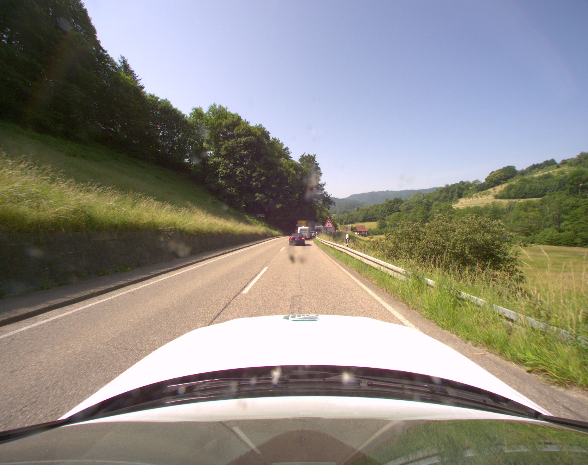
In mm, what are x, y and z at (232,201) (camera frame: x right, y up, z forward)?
(-17548, 7797, 58631)

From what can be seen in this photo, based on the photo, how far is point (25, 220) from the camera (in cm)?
570

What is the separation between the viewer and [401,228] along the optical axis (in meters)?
12.5

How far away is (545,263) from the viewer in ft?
137

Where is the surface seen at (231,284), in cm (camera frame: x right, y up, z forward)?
(-194, -154, 644)

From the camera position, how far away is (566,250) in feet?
195

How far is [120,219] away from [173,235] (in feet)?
11.0

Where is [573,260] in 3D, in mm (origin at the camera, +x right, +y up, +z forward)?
(51814, -5367, 41385)

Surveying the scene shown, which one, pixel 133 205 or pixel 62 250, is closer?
pixel 62 250

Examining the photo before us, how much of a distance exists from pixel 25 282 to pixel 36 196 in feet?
8.54

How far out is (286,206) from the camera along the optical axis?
55791 mm

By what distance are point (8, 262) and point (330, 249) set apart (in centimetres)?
1420

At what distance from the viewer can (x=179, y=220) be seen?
13927mm

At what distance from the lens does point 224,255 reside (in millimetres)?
14312

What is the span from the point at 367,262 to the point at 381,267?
2.89ft

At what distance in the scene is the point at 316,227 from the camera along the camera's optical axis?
60.6 m

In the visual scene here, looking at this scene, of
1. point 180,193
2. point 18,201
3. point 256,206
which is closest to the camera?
point 18,201

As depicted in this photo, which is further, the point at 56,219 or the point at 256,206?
the point at 256,206

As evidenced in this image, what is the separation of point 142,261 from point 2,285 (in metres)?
4.49

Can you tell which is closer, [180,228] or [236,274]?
[236,274]

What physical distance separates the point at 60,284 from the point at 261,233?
29.3 metres

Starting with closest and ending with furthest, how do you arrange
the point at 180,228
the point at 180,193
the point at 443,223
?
the point at 443,223, the point at 180,228, the point at 180,193

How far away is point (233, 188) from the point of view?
176 feet
